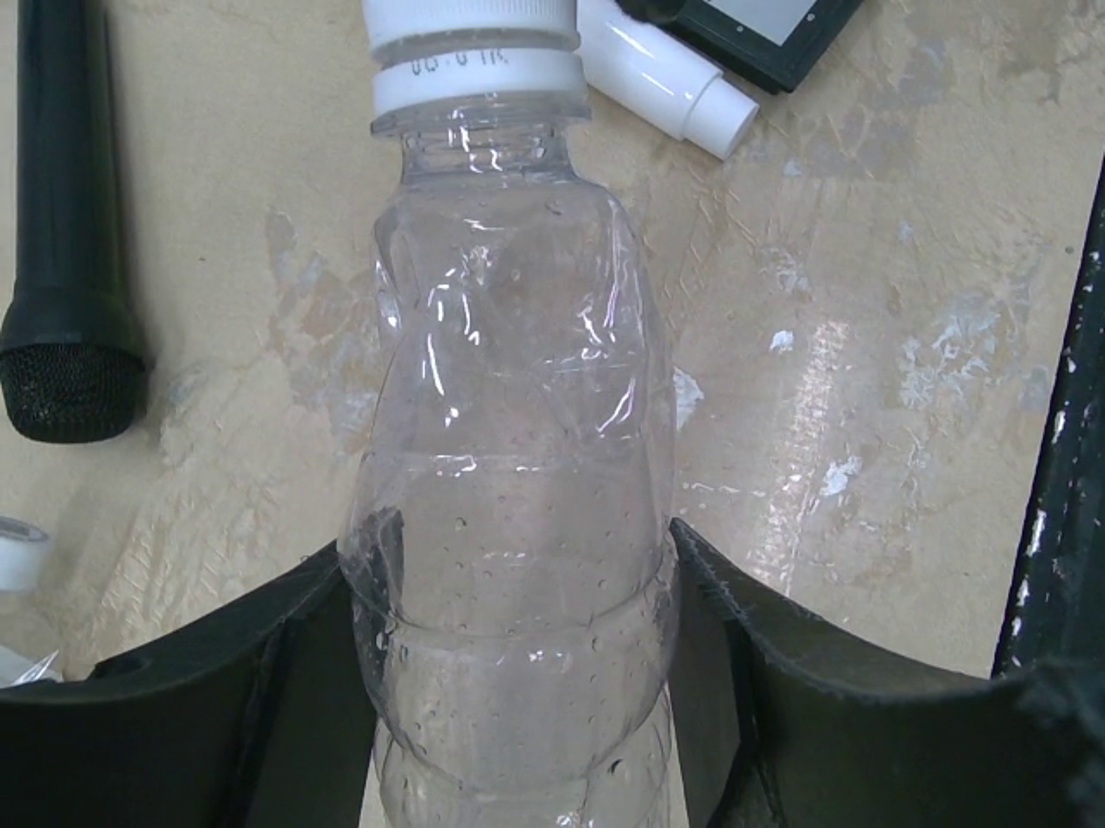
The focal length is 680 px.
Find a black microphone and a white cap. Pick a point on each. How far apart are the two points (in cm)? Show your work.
Black microphone: at (71, 337), depth ≈ 24.9 cm
White cap: at (25, 544), depth ≈ 23.7 cm
Gap in the image plane ≈ 7.6 cm
Depth gap = 24.9 − 23.7 = 1.2 cm
Distance = √(gap in the image plane² + depth gap²) = √(7.6² + 1.2²) = 7.7 cm
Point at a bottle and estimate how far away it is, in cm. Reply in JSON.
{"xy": [508, 556], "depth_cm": 8.5}
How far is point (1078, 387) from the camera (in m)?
0.262
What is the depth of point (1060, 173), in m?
0.279
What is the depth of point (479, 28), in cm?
8.3
